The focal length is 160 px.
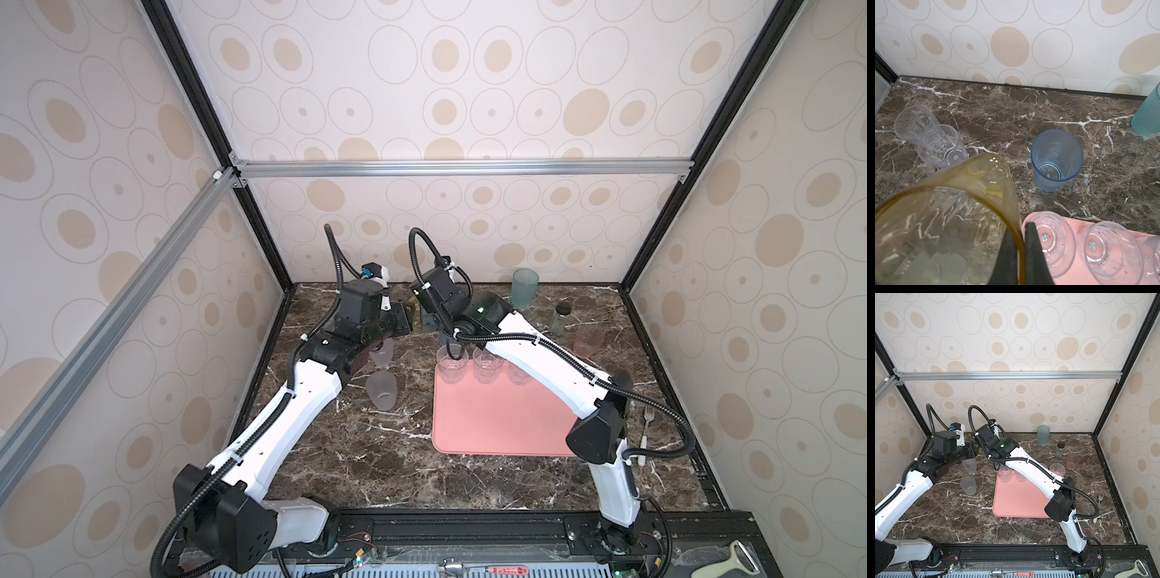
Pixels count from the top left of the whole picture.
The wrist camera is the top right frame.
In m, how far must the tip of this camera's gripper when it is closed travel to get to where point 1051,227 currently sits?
0.266

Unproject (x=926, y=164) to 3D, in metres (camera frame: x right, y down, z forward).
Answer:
(-0.233, 0.051, 0.416)

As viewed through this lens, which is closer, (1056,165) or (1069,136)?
(1069,136)

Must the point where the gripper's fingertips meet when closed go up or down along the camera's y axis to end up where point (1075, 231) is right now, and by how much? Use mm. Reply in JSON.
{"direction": "down", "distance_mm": 119}

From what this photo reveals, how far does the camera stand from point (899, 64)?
537 millimetres

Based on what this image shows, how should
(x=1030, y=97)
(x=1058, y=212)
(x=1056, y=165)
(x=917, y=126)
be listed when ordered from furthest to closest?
1. (x=1030, y=97)
2. (x=917, y=126)
3. (x=1056, y=165)
4. (x=1058, y=212)

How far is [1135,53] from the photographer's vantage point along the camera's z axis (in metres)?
0.380

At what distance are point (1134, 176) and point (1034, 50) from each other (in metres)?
0.380

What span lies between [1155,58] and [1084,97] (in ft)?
0.585

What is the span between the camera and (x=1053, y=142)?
0.287 m

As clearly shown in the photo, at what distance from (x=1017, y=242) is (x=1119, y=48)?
0.464 metres

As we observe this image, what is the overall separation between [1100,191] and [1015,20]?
1.351 ft

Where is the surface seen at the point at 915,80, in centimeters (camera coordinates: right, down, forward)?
(-33.5, -19.2, 53.7)

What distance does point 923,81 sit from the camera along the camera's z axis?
53.3cm

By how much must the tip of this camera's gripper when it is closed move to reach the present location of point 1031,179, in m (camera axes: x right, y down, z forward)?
(0.031, 0.032, 0.284)

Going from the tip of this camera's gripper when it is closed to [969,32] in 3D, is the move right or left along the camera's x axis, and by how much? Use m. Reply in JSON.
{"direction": "left", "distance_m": 0.123}

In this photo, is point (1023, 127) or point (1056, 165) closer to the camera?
point (1056, 165)

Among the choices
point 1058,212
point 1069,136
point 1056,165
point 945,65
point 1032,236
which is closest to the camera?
point 1032,236

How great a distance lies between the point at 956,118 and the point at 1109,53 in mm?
436

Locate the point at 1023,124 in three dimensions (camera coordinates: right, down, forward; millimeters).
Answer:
(18, -46, 439)

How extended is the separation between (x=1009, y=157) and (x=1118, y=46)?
36.3cm

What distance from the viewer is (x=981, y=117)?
1.510 ft

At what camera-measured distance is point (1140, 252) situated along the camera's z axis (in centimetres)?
22.8

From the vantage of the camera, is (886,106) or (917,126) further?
(886,106)

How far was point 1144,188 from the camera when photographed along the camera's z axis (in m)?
0.351

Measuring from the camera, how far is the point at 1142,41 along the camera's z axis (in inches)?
14.01

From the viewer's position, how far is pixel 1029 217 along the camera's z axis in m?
0.331
